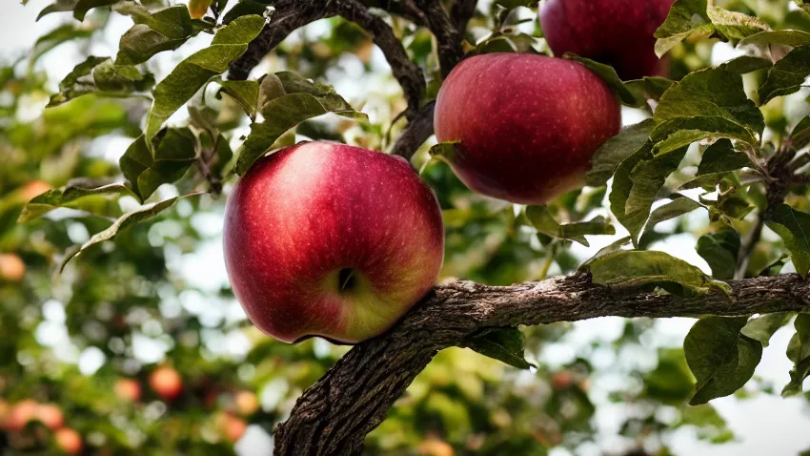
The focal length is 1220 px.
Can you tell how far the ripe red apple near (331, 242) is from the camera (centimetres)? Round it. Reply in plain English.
The estimated depth of the ripe red apple near (331, 242) from the camera is 44 cm.
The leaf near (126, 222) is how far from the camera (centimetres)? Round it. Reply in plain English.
The camera depth at the leaf near (126, 222) is 45 cm.
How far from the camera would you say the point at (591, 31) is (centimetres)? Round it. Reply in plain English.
The image puts the point at (591, 31) at a depth of 50 cm.
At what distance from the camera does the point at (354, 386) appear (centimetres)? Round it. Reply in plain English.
From the lens, the point at (354, 386) is about 45 cm away.
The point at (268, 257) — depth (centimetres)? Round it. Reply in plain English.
Measured from the camera, the point at (268, 257) is 44 cm away.
